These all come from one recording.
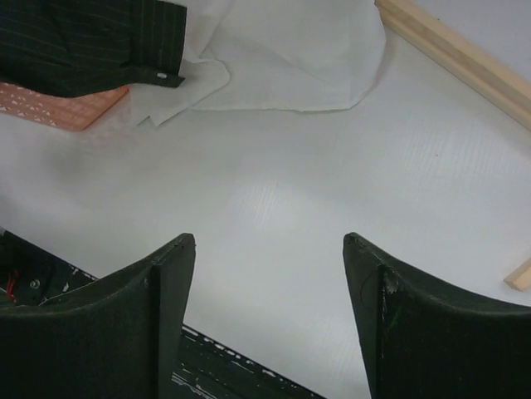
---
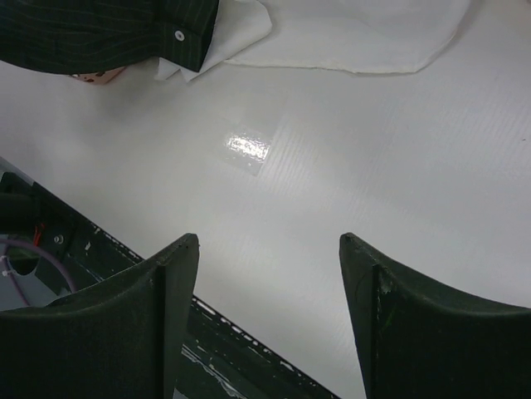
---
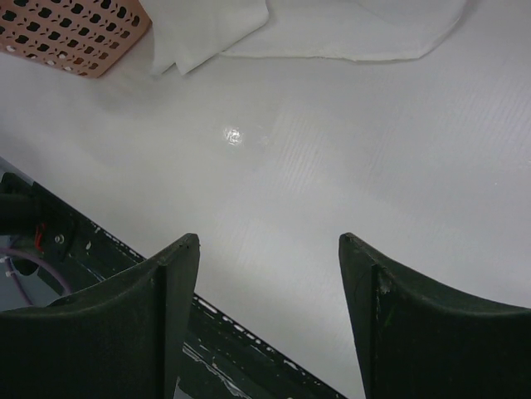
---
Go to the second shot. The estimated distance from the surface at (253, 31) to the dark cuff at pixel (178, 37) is 3.4 inches.
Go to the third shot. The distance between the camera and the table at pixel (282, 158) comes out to 14.1 inches.
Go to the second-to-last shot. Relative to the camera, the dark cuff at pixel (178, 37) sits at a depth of 14.9 inches.
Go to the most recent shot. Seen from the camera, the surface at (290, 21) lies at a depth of 14.0 inches.
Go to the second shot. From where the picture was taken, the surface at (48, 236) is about 19.7 inches away.
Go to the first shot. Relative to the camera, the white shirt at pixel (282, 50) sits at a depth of 16.9 inches.
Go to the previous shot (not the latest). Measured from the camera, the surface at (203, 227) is 16.0 inches away.
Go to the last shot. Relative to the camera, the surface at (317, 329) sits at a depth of 13.3 inches.
